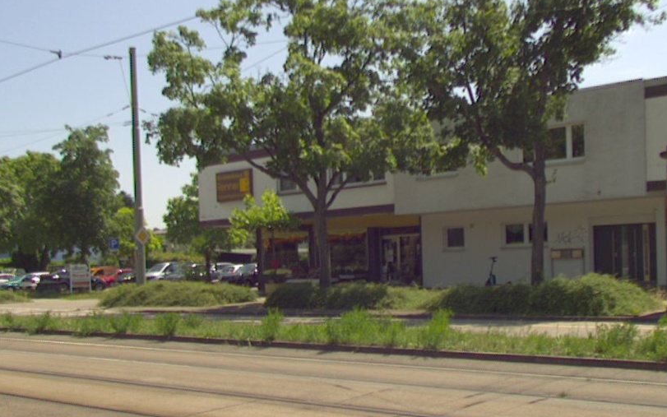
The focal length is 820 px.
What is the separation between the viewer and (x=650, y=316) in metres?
19.9

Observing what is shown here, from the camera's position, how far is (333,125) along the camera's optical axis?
29031mm

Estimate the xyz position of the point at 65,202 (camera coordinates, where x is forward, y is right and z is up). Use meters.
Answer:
(47.93, -15.80, 0.31)

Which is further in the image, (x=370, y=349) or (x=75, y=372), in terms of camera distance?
(x=370, y=349)

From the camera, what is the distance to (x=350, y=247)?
4466 cm

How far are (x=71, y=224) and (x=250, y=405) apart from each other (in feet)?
137

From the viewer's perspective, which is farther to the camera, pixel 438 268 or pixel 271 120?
pixel 438 268

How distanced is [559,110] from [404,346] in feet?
53.9

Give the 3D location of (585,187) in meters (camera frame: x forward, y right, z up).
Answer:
(28.90, 8.68, 0.65)

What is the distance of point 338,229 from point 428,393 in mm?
29108

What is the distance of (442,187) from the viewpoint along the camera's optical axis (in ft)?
106

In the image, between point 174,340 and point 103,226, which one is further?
point 103,226

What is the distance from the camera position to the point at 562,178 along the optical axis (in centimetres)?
2940

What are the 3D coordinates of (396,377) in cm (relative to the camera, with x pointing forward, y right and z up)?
(1059, 81, -215)

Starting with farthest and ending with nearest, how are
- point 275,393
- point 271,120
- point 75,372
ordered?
point 271,120 → point 75,372 → point 275,393

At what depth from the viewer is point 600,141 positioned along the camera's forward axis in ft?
93.9

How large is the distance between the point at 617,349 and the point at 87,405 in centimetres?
676

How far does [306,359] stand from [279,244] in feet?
90.7

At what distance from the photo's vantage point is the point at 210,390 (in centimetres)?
1001

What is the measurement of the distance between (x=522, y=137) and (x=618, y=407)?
14.9 m

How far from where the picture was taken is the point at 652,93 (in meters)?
27.7

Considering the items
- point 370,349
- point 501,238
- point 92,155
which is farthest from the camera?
point 92,155

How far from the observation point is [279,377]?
11104 millimetres
